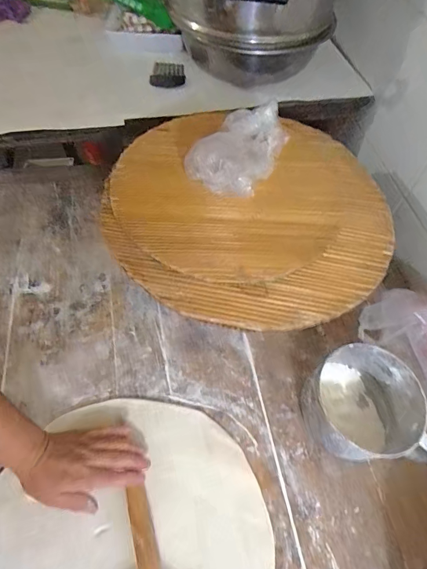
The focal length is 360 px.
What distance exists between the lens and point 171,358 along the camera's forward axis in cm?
58.0

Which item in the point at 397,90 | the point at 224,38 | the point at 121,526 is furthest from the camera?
the point at 397,90

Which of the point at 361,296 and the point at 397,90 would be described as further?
the point at 397,90

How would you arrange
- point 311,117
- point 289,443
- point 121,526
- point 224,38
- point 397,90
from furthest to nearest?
1. point 311,117
2. point 397,90
3. point 224,38
4. point 289,443
5. point 121,526

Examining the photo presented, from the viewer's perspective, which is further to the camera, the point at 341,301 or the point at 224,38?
the point at 224,38

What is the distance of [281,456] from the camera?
1.701 ft

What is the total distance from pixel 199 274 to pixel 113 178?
0.758ft

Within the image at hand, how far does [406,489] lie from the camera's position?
1.646ft

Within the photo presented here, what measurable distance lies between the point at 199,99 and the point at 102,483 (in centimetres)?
75.6

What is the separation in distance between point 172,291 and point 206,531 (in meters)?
0.316

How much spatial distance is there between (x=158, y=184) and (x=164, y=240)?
0.363 feet

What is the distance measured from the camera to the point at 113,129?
0.706m

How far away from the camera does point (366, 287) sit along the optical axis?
19.87 inches

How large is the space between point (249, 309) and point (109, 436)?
0.253 metres

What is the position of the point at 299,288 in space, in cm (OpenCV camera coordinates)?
(11.5, 0.5, 48.9)

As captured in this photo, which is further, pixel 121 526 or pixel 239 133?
pixel 239 133

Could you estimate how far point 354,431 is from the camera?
1.743 ft

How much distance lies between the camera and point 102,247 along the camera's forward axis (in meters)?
0.685

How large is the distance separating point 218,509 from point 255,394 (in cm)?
16.1

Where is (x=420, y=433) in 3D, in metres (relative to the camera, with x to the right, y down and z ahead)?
(0.262, 0.189, 0.469)

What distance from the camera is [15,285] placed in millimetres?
639

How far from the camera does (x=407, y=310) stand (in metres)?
0.615

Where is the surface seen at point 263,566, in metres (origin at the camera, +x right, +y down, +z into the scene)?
(0.060, 0.344, 0.449)
